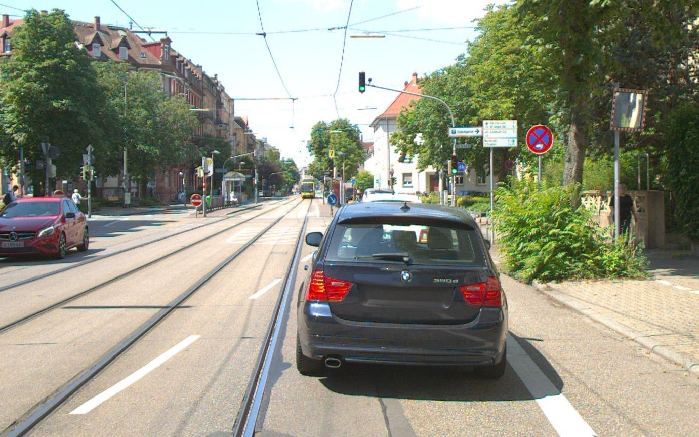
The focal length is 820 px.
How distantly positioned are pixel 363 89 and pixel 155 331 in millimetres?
27405

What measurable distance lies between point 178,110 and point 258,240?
184ft

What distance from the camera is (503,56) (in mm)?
41947

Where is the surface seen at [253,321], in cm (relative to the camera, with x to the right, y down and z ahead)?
(-113, 117, 978)

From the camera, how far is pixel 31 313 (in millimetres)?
10704

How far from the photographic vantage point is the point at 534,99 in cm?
4323

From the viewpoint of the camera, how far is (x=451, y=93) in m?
54.7

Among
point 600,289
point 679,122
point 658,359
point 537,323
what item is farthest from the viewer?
point 679,122

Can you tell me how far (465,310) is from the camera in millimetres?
6193

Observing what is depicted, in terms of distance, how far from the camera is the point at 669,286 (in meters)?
13.2

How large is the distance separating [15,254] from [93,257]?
1730 mm

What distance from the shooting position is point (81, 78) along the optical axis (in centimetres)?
5576

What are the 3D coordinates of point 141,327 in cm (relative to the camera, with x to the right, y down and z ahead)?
(-237, 119, 950)

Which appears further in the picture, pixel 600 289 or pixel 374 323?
pixel 600 289

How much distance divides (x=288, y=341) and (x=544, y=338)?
2869mm

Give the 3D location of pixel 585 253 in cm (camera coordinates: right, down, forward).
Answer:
(424, 60, 1460)

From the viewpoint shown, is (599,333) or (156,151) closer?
(599,333)

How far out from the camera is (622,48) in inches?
781

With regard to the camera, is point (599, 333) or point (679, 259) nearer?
point (599, 333)

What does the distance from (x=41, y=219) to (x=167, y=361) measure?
46.0 feet

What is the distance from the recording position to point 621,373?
7.29 meters

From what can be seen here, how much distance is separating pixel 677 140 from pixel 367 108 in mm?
53995

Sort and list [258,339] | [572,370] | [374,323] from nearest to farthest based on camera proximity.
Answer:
[374,323]
[572,370]
[258,339]
